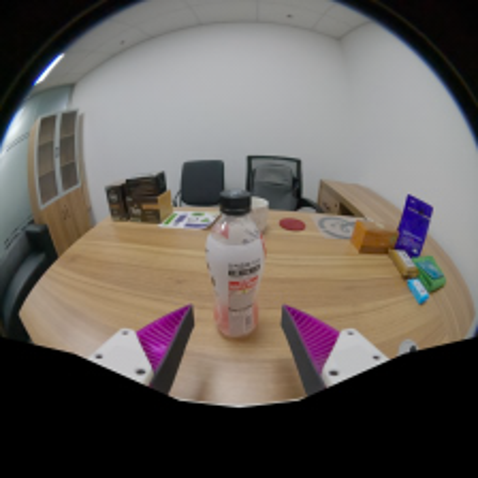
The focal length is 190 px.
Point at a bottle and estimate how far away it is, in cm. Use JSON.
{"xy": [235, 244], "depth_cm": 17.2}
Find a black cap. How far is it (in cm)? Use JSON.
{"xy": [233, 201], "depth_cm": 16.5}
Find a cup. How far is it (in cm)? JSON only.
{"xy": [261, 216], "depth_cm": 50.1}
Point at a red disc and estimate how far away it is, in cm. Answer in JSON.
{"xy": [287, 222], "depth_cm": 59.8}
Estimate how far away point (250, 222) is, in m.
0.181
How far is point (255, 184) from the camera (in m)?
1.237
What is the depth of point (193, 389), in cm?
17.6
